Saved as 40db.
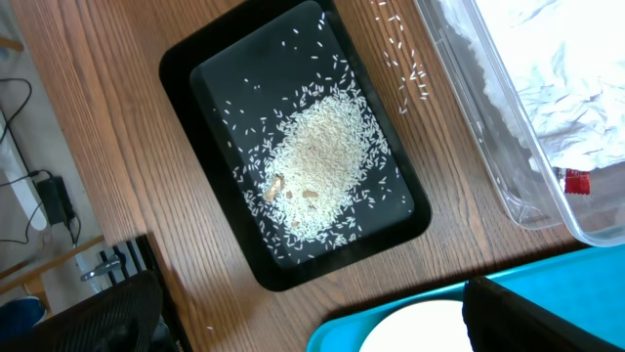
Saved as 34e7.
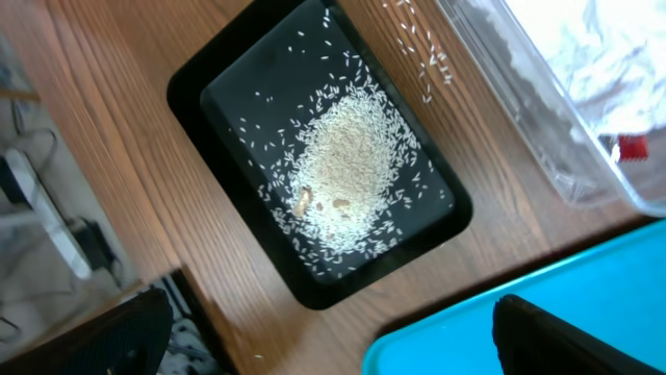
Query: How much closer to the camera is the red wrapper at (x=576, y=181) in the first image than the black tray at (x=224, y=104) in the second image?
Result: 10.6 cm.
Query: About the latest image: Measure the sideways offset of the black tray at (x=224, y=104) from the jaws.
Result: Left: 11.6 cm.
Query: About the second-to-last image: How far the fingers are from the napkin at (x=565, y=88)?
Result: Approx. 28.7 cm.
